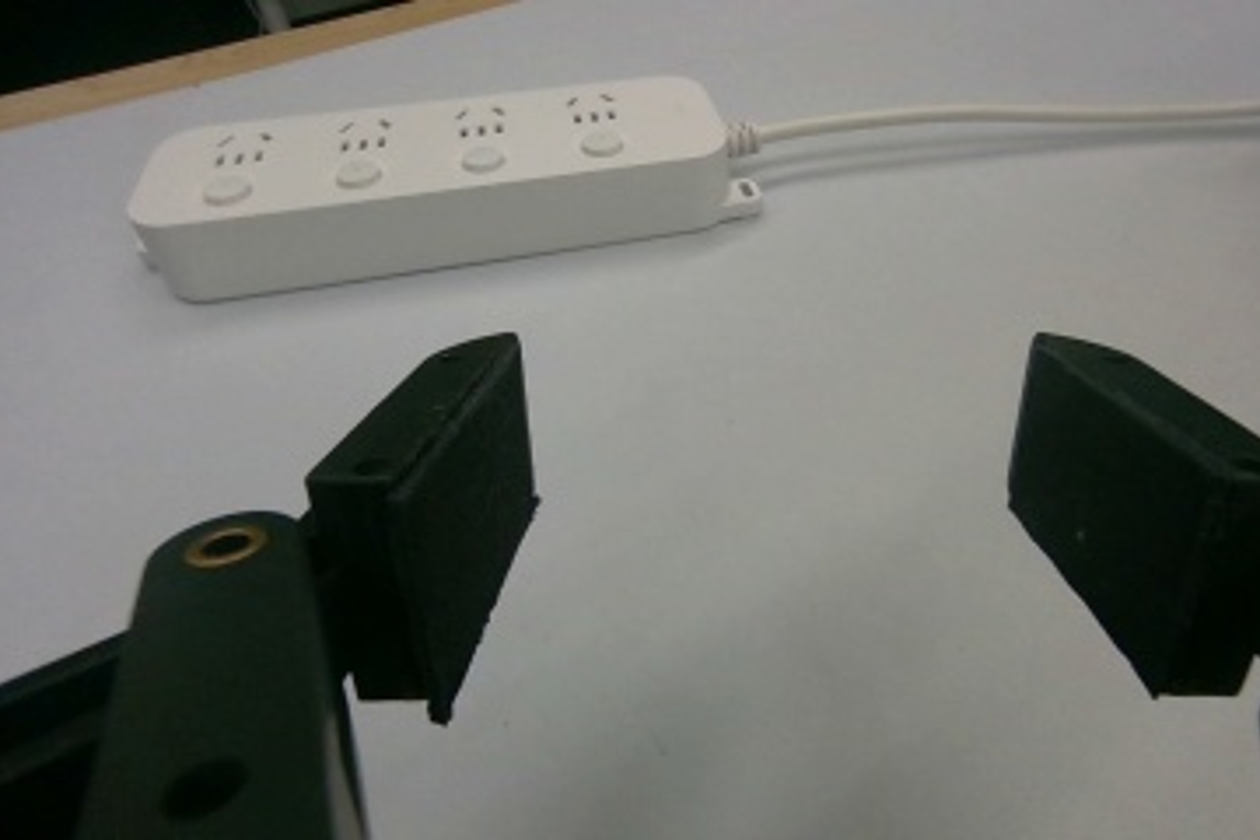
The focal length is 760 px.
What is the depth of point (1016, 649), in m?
0.177
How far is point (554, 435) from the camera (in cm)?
22.3
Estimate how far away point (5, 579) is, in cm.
19.2
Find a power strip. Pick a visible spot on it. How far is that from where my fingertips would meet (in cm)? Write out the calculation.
Where the fingertips would meet: pixel (789, 433), depth: about 11.2 cm
Power strip: pixel (295, 201), depth: about 24.8 cm
Ahead = object depth - fingertip depth = 24.8 - 11.2 = 13.6 cm
Right of the fingertips: about -14.9 cm
Down from the fingertips: about -7.4 cm
Total distance = sqrt(ahead^2 + right^2 + down^2) = sqrt(13.6^2 + (-14.9)^2 + (-7.4)^2) = 21.5 cm
